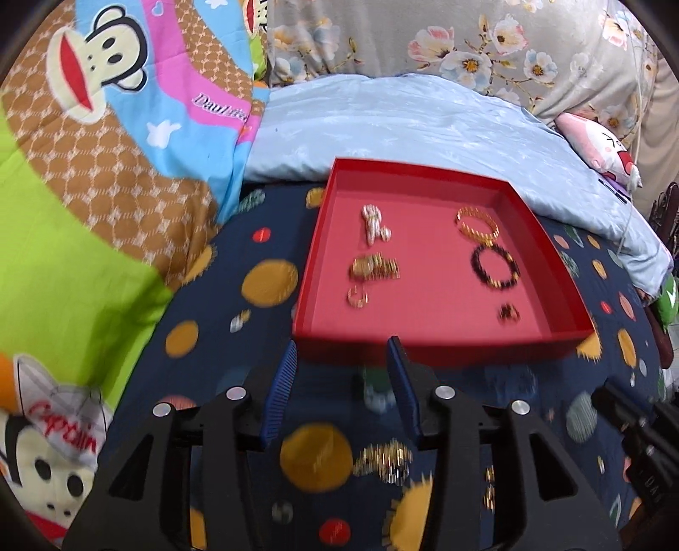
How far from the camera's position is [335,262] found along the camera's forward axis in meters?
0.245

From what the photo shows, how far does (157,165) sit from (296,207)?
0.664 ft

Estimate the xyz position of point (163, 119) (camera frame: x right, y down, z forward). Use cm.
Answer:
(-26.5, -23.5, 27.3)

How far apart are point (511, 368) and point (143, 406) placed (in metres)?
0.293

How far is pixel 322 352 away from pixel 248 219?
0.664 feet

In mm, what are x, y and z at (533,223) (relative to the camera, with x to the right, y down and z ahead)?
(221, -59, 234)

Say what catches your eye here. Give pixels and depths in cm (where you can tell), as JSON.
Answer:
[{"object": "red tray", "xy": [441, 346], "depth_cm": 14.2}, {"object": "bed", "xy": [263, 221], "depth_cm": 29.1}, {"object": "gold bracelet", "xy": [477, 223]}]

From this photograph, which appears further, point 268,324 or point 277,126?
point 277,126

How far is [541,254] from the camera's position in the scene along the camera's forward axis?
0.718 ft

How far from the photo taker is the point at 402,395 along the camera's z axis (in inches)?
3.29

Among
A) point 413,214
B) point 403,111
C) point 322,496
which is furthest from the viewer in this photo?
point 403,111

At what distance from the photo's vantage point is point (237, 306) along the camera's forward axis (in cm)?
21.2

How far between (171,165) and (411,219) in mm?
314

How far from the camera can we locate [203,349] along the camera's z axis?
0.182 m

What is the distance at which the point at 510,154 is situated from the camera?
0.411 m

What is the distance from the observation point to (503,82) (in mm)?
685

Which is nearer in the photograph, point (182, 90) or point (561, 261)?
point (561, 261)

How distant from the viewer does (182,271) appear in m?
0.245
